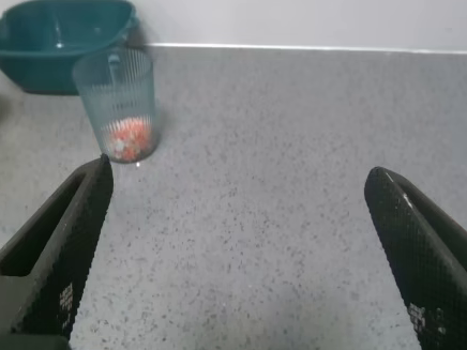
Looking at the cup, how wide is it? Roughly is fine.
Answer: 3 inches
I need the length of the cup. Roughly is fine.
Answer: 5 inches
Who is nearer to the camera, the basin or the cup?
Answer: the cup
